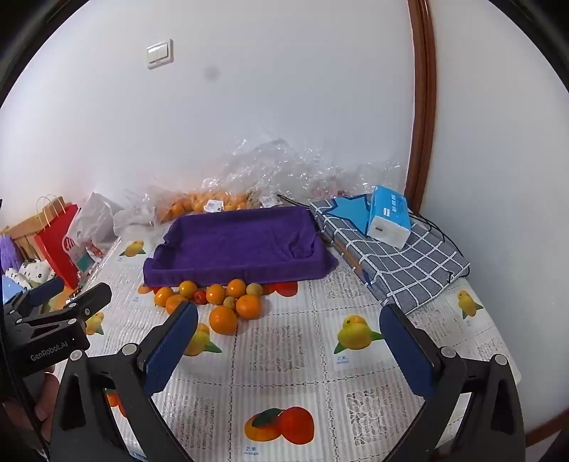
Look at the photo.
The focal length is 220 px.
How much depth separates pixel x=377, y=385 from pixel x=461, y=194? approx. 24.1 cm
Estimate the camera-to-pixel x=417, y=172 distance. approx. 62.3 cm
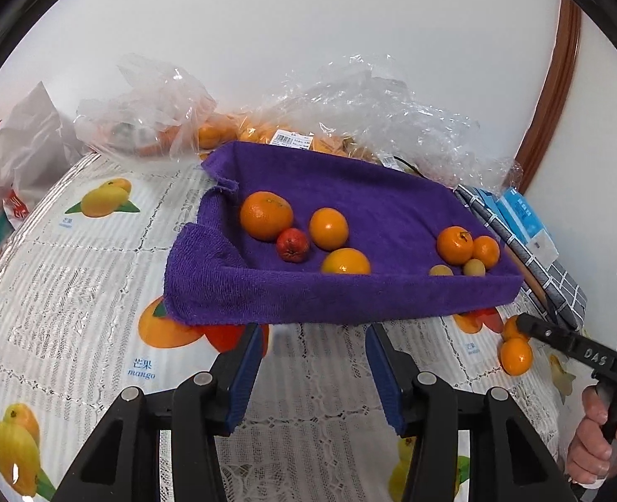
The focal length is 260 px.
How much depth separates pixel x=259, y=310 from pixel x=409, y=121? approx. 27.7 cm
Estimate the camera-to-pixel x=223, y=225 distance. approx. 16.3 cm
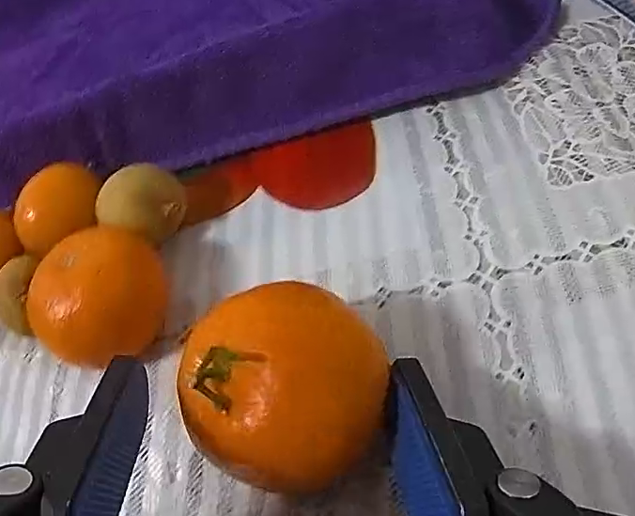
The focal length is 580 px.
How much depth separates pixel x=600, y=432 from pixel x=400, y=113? approx. 7.6 cm
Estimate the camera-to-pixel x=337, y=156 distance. approx. 18.1 cm
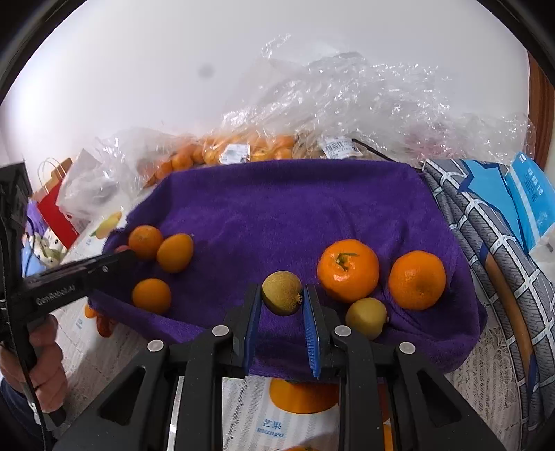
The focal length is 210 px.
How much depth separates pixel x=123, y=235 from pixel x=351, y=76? approx. 6.3 cm
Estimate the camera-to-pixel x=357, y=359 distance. approx. 6.1 cm
